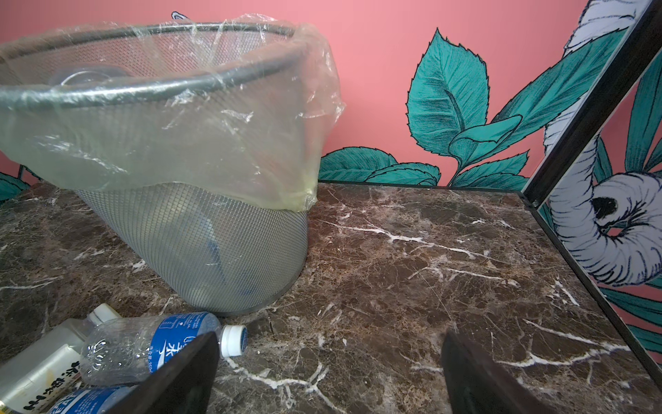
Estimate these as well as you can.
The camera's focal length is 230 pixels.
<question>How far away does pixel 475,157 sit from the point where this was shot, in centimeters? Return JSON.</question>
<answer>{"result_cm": 51.0}</answer>
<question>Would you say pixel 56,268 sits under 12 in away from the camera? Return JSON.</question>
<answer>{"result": false}</answer>
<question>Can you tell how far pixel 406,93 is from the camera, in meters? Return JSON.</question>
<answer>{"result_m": 0.448}</answer>
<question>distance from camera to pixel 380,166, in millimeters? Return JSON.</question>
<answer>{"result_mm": 549}</answer>
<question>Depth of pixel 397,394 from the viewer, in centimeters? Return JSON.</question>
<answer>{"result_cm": 26.4}</answer>
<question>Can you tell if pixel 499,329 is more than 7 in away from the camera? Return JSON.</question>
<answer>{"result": true}</answer>
